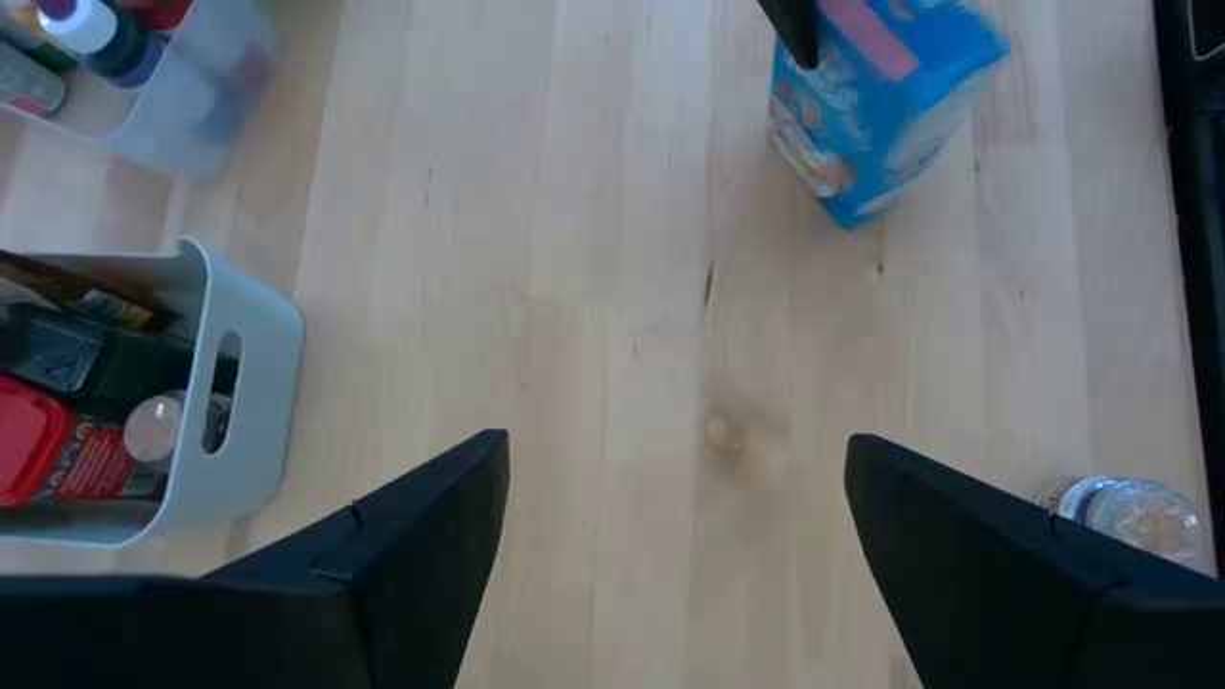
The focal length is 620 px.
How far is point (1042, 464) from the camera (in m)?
0.295
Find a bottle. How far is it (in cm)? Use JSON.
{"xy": [96, 29], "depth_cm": 30.0}
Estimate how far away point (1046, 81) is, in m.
0.331
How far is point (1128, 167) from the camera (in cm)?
31.7
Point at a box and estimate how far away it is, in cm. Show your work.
Location: (869, 111)
Edges: (819, 36), (941, 147)
Size in the image = sqrt((941 - 819)^2 + (147 - 36)^2) = 165 px
Real size ≈ 6.7 cm
Depth = focal length * real size / size in the image = 620 * 6.7 / 165 = 25.2 cm
